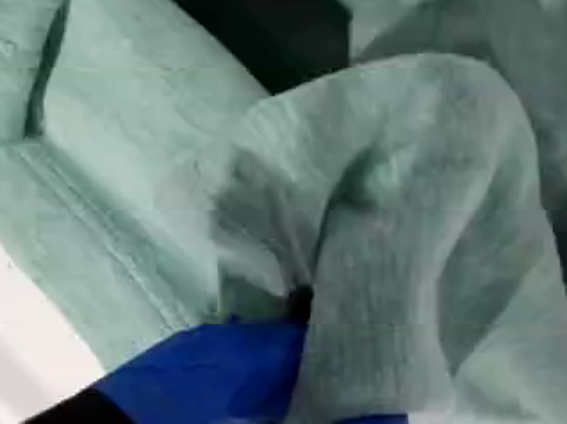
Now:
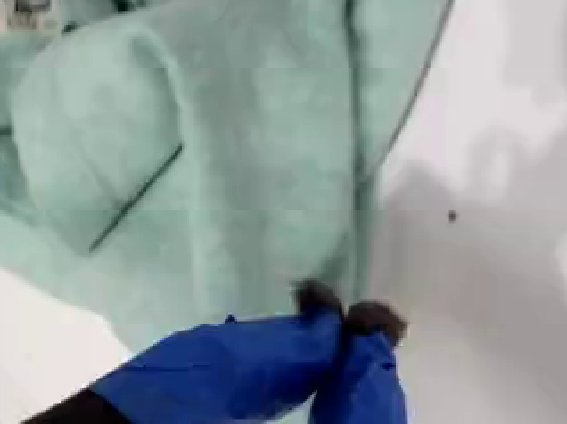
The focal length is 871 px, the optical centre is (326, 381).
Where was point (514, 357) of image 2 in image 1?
out of view
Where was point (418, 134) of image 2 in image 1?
out of view
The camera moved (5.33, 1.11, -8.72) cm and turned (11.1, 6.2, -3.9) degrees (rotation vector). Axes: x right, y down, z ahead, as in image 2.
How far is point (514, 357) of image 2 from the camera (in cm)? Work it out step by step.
In image 1: out of view, so can't triangulate
Depth: about 21.5 cm
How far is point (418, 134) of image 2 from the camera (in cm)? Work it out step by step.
In image 1: out of view, so can't triangulate
Depth: about 21.3 cm
